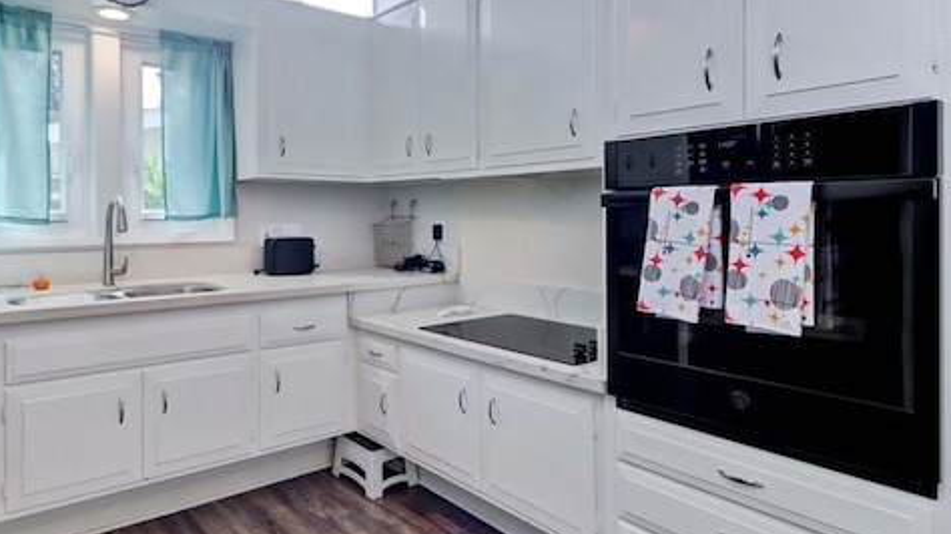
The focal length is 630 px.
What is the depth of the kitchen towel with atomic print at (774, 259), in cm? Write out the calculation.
Edges: (770, 182), (769, 334)
Actual size ≈ 32.0 cm
Size in the image = √((770 - 769)² + (334 - 182)²) = 152 px
Depth = focal length × actual size / size in the image = 630 × 32.0 / 152 = 132.6 cm
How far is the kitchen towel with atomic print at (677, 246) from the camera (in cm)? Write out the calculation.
Edges: (686, 185), (671, 319)
Actual size ≈ 32.2 cm
Size in the image = √((686 - 671)² + (319 - 185)²) = 135 px
Depth = focal length × actual size / size in the image = 630 × 32.2 / 135 = 150.3 cm
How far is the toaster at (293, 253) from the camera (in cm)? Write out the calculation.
Edges: (262, 255), (315, 255)
Actual size ≈ 26.2 cm
Size in the image = 315 - 262 = 53 px
Depth = focal length × actual size / size in the image = 630 × 26.2 / 53 = 311.4 cm
